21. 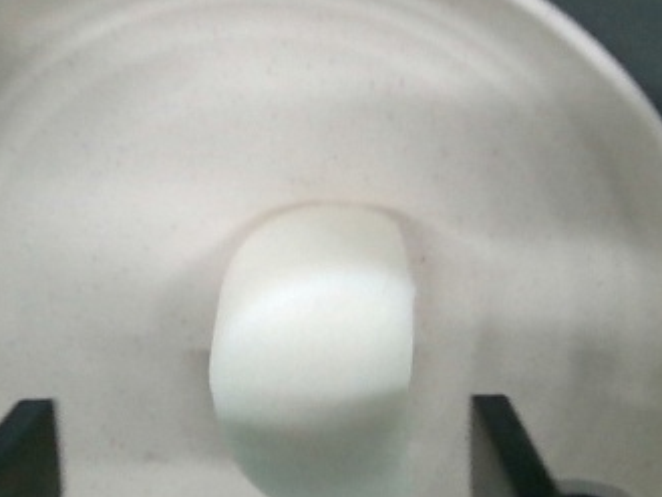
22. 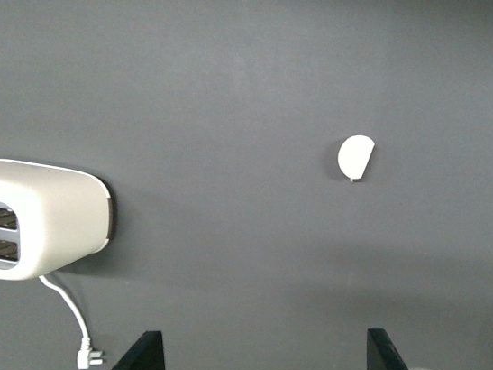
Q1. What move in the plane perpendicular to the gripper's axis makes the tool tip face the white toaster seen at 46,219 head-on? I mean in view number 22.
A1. Left 28.4 cm, then up 4.0 cm.

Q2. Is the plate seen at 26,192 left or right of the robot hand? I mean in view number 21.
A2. Left.

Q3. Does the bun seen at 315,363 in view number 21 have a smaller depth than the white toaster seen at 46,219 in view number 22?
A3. Yes.

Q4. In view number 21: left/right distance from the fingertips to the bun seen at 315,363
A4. Right 1.0 cm.

